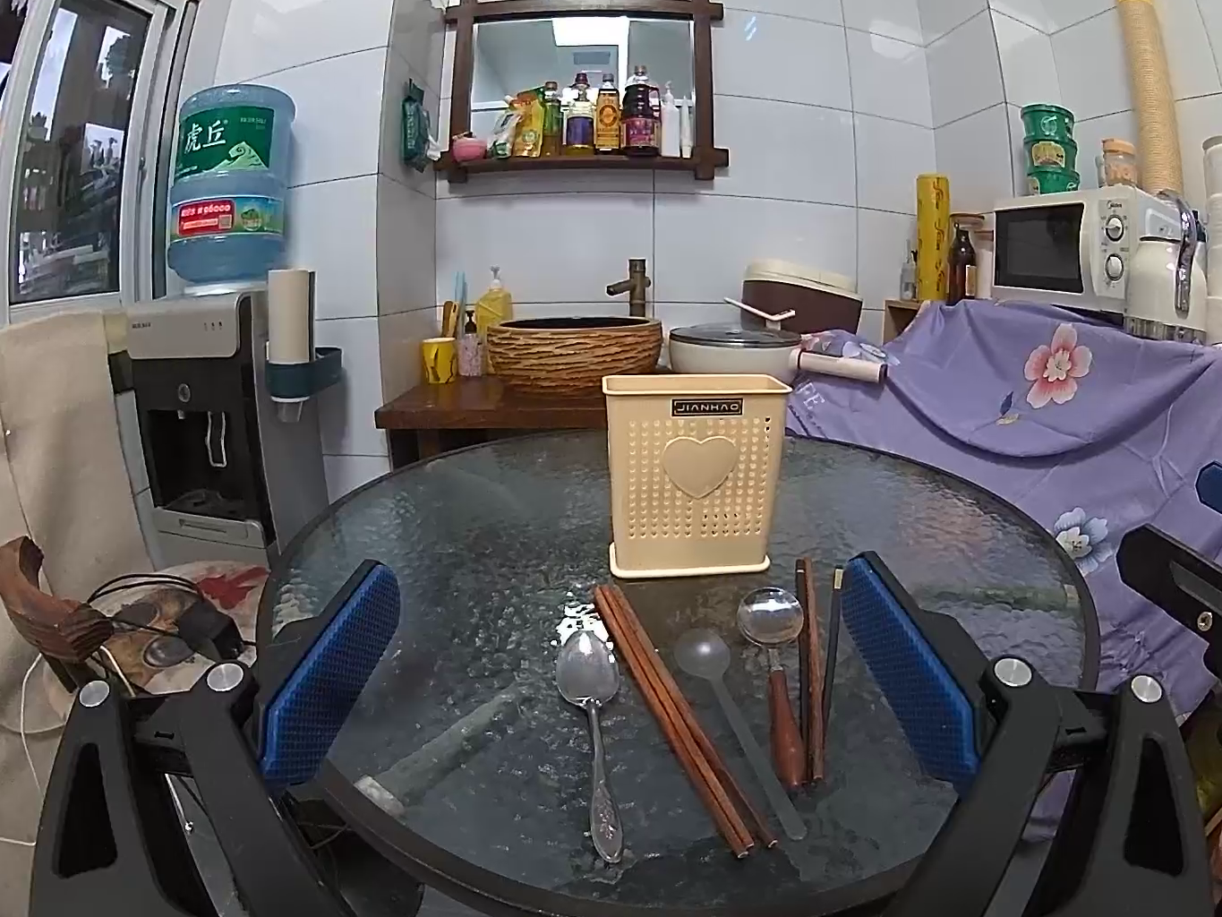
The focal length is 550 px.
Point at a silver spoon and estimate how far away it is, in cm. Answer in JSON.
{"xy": [585, 670], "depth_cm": 28.8}
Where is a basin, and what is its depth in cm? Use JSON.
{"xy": [545, 355], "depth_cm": 105.7}
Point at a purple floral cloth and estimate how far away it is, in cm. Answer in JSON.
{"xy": [1093, 427], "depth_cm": 64.4}
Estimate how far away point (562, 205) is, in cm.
141.0
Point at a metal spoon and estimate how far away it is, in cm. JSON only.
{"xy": [700, 650], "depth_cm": 32.2}
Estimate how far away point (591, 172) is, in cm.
139.4
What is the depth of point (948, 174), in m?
1.343
